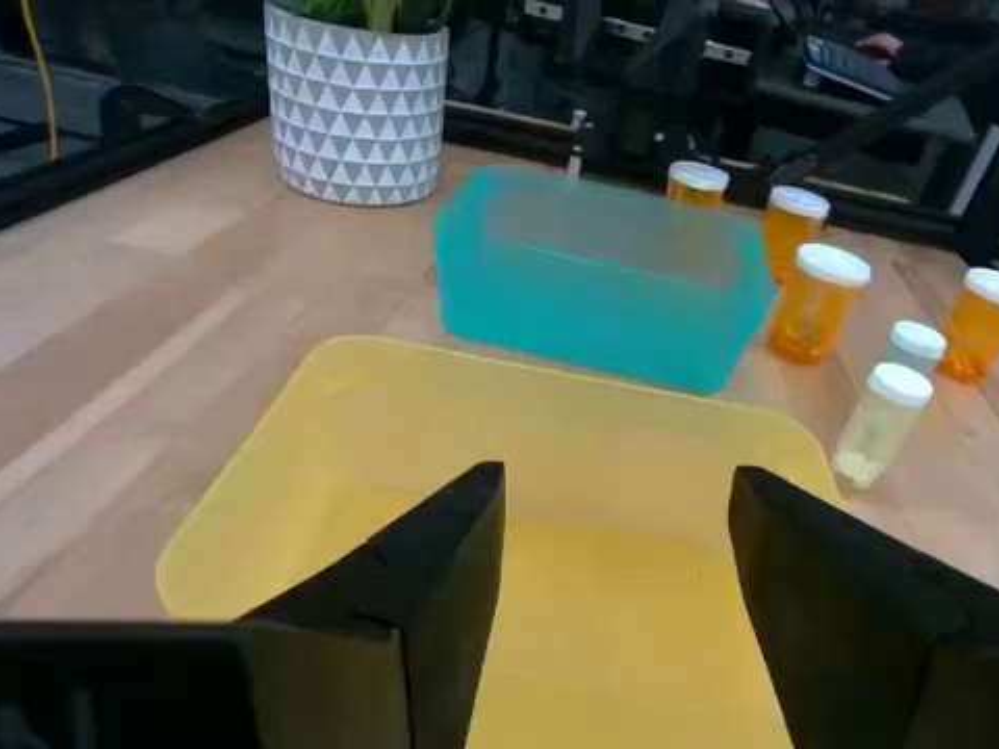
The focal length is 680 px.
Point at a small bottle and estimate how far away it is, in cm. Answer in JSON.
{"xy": [898, 394], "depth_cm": 31.2}
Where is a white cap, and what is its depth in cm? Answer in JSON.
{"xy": [829, 263], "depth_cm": 41.1}
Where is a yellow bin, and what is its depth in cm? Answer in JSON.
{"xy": [625, 666], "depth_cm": 23.5}
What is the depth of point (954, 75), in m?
0.608
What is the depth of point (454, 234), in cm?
35.8
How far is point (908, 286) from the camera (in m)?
0.592
